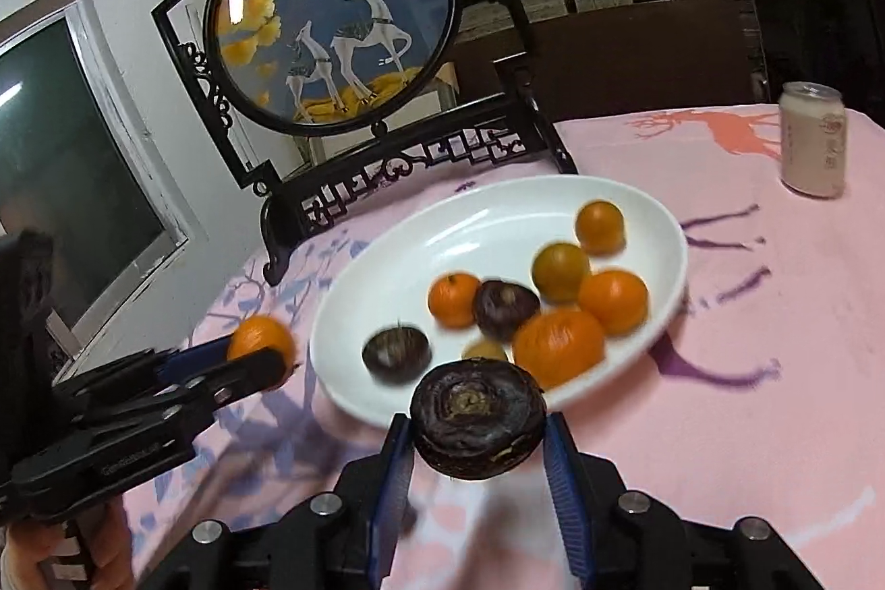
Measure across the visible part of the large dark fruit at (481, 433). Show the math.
Actual size ≈ 3.7 cm
Opposite edges: (471, 359), (487, 478)
Apparent size = √((487 - 471)² + (478 - 359)²) = 120 px
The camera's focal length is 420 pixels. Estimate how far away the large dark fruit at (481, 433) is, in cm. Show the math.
Depth = focal length × actual size / apparent size = 420 × 3.7 / 120 = 12.9 cm
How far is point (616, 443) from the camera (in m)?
0.18
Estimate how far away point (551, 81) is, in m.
0.99
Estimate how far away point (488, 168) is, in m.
0.49
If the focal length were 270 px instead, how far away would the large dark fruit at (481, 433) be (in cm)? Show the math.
Depth = focal length × actual size / apparent size = 270 × 3.7 / 120 = 8.3 cm
